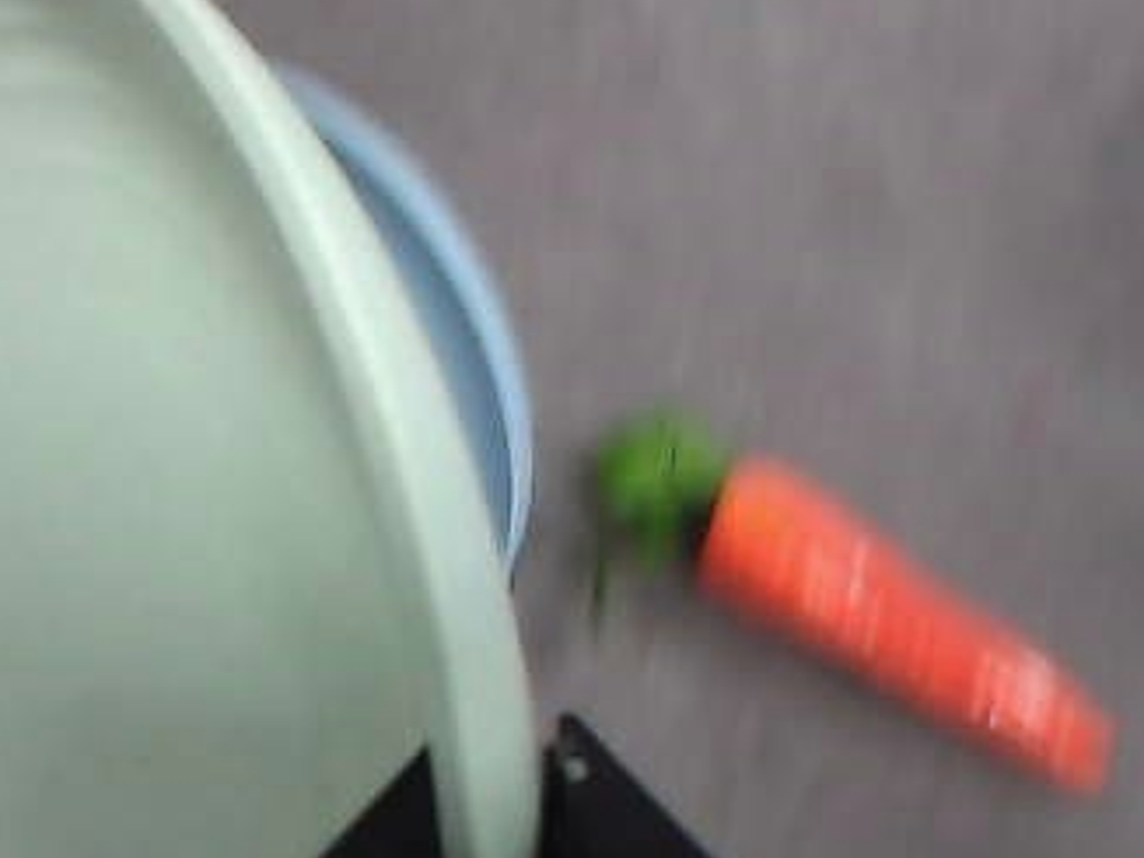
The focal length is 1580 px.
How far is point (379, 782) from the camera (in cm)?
14.3
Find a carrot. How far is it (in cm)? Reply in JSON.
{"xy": [778, 551], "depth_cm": 49.9}
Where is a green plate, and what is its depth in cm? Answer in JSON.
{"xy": [8, 562], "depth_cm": 17.9}
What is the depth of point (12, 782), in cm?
18.0
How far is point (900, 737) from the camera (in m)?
0.492
